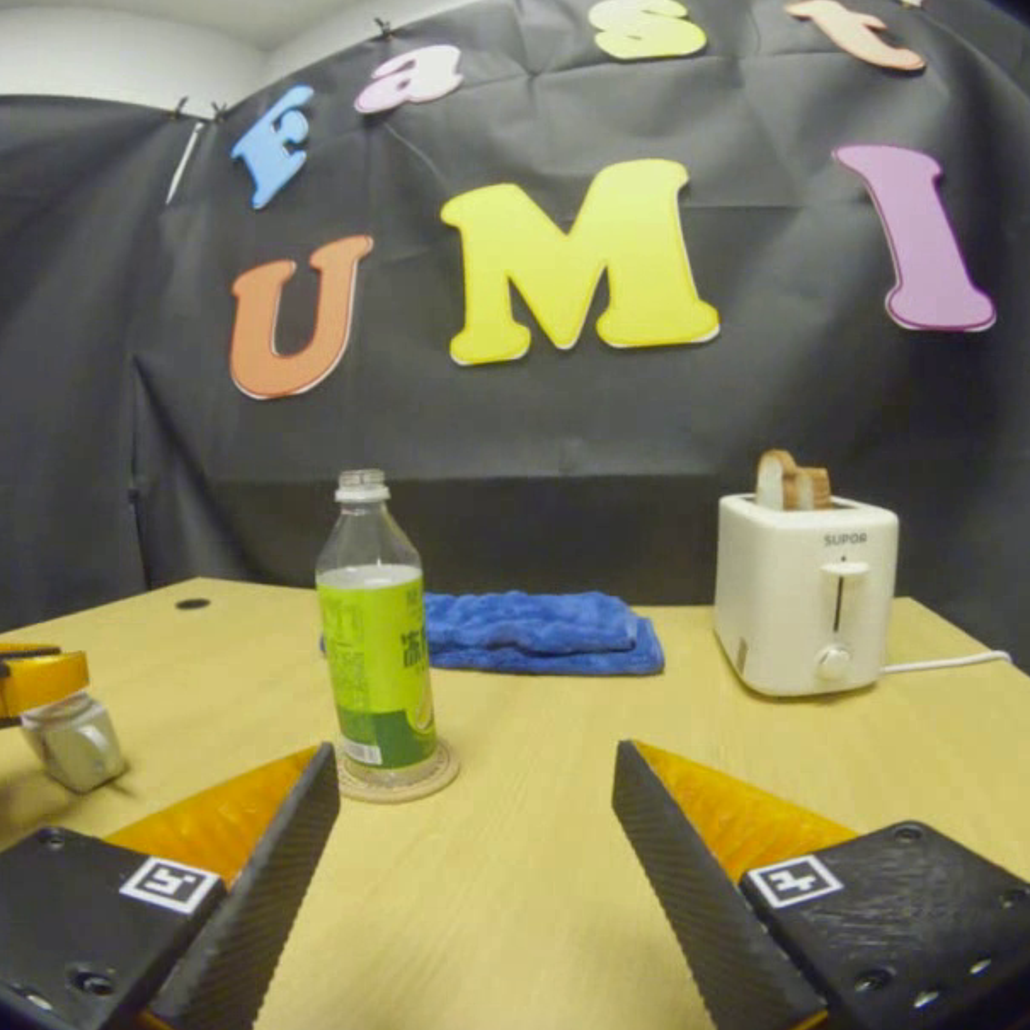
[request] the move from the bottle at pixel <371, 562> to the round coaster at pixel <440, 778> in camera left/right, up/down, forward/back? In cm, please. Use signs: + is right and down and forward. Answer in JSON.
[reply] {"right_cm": 3.3, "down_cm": 15.7, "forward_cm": 1.7}
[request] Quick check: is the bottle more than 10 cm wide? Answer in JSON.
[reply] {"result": false}
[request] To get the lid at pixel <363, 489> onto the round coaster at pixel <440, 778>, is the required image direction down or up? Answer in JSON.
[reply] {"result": "down"}
